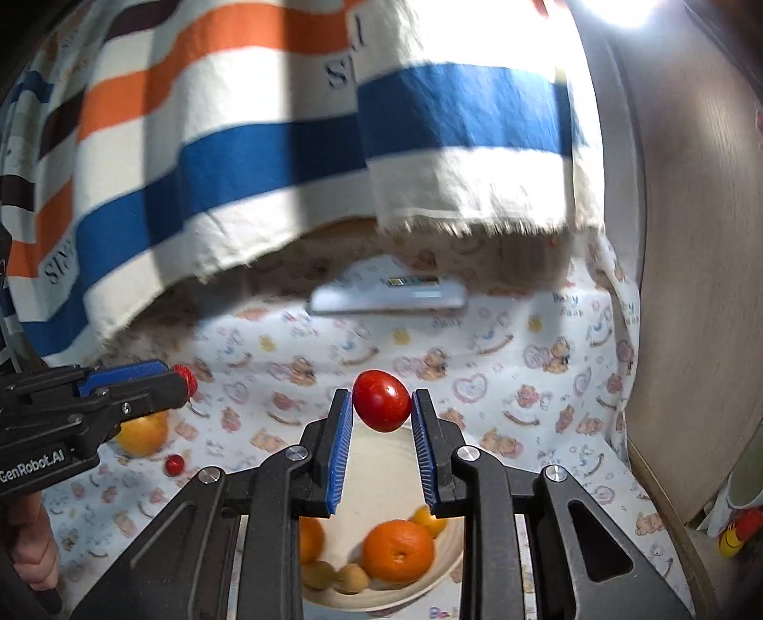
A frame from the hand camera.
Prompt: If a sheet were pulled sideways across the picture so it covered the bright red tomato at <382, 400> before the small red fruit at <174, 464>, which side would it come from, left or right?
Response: Right

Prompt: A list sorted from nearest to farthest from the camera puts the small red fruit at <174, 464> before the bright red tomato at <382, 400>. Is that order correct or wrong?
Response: Wrong

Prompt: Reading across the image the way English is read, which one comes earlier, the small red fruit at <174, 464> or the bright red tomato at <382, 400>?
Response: The small red fruit

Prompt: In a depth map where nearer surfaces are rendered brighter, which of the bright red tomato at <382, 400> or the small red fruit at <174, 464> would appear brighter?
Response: The bright red tomato

